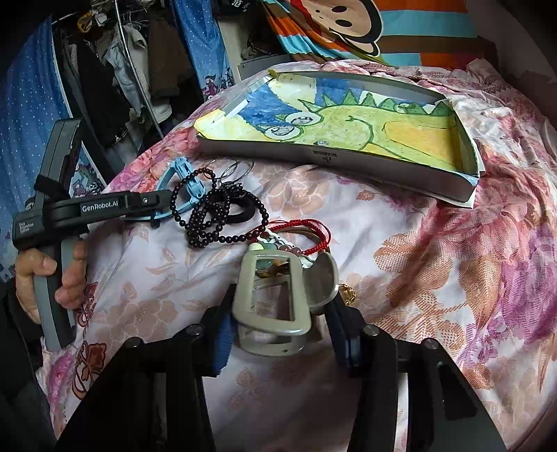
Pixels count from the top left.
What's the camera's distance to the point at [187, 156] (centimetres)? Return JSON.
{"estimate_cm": 32.5}

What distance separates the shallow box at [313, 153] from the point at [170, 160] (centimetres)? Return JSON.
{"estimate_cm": 23.6}

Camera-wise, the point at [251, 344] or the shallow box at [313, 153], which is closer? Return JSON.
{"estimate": "point at [251, 344]"}

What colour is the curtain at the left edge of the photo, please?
Blue

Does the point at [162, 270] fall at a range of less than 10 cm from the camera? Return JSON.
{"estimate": false}

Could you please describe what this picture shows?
A black gripper is over a bed with a floral cover, where beaded jewellery and cords lie near a shallow box with a colourful cartoon picture, while a hand holds a black handle on the left and clothes hang in the background.

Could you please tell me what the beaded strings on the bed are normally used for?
Wearing as jewellery

